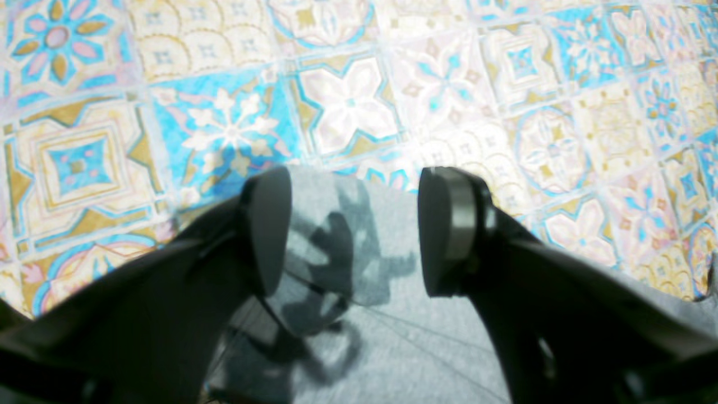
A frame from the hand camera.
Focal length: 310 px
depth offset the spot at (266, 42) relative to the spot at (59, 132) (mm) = 42
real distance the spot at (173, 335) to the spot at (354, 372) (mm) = 164
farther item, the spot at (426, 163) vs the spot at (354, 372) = spot at (426, 163)
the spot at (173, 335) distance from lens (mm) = 63
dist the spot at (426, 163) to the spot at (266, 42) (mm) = 151
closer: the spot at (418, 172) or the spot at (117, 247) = spot at (117, 247)
